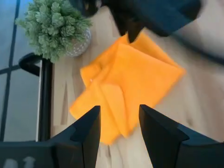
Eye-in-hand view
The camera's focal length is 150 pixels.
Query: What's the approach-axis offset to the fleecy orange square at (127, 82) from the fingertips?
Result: Measured along the approach axis, the fingertips are short of the fleecy orange square at (127, 82) by 7.7 in.
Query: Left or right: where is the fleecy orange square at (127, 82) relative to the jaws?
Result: Horizontally, the fleecy orange square at (127, 82) is offset from the gripper to the right.
